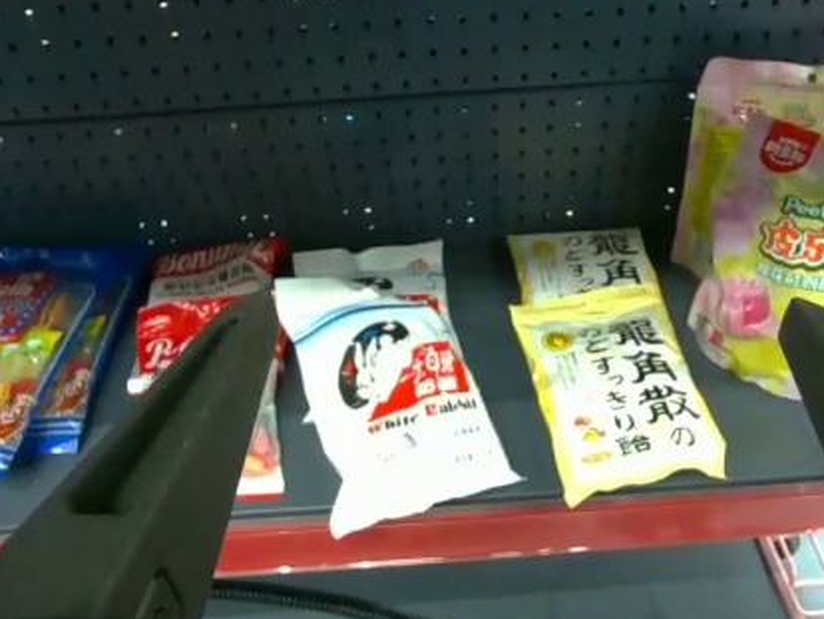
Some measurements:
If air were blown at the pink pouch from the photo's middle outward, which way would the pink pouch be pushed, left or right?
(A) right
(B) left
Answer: (A) right
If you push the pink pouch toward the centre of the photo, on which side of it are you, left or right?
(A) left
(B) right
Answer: (B) right
